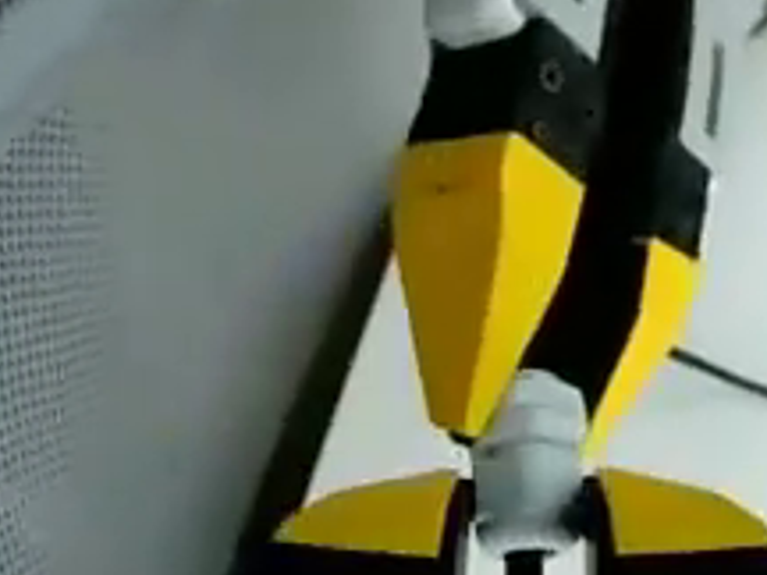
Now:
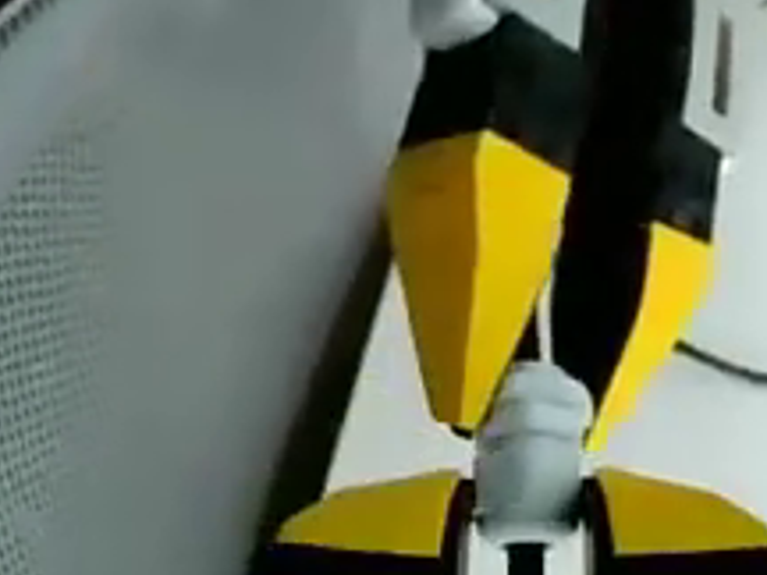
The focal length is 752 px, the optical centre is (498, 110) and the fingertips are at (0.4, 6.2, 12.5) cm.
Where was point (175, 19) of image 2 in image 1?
[171, 5]
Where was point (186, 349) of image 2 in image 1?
[173, 341]
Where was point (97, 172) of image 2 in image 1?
[87, 154]
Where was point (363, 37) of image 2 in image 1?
[364, 32]
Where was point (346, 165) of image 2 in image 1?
[344, 158]
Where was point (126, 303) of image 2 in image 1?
[112, 292]
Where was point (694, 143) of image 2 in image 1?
[688, 162]
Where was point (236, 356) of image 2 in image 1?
[225, 350]
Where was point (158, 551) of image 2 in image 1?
[141, 546]
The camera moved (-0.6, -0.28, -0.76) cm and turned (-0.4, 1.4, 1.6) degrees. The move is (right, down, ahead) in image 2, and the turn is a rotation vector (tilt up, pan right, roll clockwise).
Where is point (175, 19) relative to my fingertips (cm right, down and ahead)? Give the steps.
Same point in image 1: (171, 5)
Lens distortion: large, but it mostly cancels out here
With the camera's turn undone = (171, 5) rotated by (0.4, -1.4, -1.6) degrees = (146, 8)
Parallax in x = 146 - 175 = -29 px
Pixels from centre = 146 - 498 = -352 px
Depth = (focal length * move right - pixels from centre * move ahead) / parallax = (752 * (-0.6) - (-352) * (-0.76)) / (-29) = (-451.2 - 267.52) / (-29) = -718.72 / (-29) = 24.8 cm
Right of the camera ≈ -11.4 cm
Down from the camera ≈ -3.2 cm
From the fingertips = (right, down, depth) - fingertips = (-11.4, -3.2, 24.8) - (0.4, 6.2, 12.5) = (-11.8, -9.4, 12.3) cm
Between the fingers? no
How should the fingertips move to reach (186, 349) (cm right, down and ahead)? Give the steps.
Same point in image 1: (173, 341)
Lens distortion: large, but it mostly cancels out here
With the camera's turn undone = (173, 341) rotated by (0.4, -1.4, -1.6) degrees = (158, 347)
Parallax in x = 158 - 186 = -28 px
Pixels from centre = 158 - 498 = -340 px
Depth = (focal length * move right - pixels from centre * move ahead) / parallax = (752 * (-0.6) - (-340) * (-0.76)) / (-28) = (-451.2 - 258.4) / (-28) = -709.6 / (-28) = 25.3 cm
Right of the camera ≈ -11.6 cm
Down from the camera ≈ 8.9 cm
From the fingertips = (right, down, depth) - fingertips = (-11.6, 8.9, 25.3) - (0.4, 6.2, 12.5) = (-12.0, 2.7, 12.8) cm
Between the fingers? no
